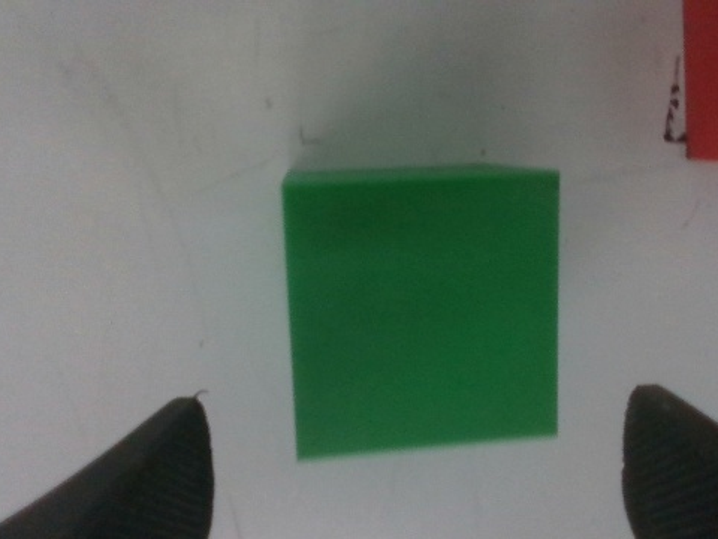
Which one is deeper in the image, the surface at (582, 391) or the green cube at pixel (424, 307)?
The surface at (582, 391) is farther.

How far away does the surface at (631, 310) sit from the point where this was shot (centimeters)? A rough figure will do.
Its depth is about 18 centimetres.

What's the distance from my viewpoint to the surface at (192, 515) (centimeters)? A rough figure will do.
That's 11 centimetres.

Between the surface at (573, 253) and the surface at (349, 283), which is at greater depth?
The surface at (573, 253), it's more distant.

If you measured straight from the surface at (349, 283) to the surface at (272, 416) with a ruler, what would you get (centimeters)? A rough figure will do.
It's about 6 centimetres.

